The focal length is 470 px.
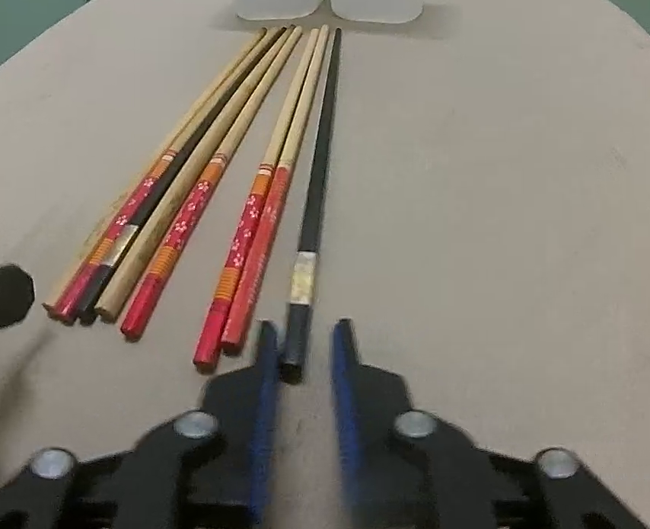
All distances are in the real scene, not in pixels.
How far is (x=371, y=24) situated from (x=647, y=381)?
0.890 feet

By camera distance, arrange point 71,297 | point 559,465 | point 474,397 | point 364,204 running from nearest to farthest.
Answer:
point 559,465 → point 474,397 → point 71,297 → point 364,204

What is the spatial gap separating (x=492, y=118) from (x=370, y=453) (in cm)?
17.5

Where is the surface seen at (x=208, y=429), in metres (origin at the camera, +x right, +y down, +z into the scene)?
(-0.021, 0.030, 0.079)

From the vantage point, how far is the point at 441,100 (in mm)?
214

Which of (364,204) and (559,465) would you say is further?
(364,204)

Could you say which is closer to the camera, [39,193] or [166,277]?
[166,277]

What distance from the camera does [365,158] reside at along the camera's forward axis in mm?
187

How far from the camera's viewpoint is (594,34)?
0.902 feet

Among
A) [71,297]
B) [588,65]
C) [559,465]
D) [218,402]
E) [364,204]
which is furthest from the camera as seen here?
[588,65]

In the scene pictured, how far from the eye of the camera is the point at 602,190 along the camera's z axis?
167 mm

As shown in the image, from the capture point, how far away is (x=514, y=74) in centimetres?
23.2

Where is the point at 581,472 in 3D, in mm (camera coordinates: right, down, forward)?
(45, 37, 66)

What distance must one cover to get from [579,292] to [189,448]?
0.12 meters

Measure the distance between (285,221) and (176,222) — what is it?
0.04 meters

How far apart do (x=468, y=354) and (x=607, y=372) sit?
44 millimetres

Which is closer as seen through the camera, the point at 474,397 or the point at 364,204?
the point at 474,397

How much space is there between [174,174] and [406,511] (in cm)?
15.6

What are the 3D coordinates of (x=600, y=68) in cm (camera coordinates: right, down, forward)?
(17.7, -11.9, 23.9)

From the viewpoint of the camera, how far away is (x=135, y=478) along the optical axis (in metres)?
0.07

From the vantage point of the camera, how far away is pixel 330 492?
0.10m

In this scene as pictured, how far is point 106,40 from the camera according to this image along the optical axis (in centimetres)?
31.6

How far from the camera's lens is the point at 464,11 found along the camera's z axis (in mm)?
301
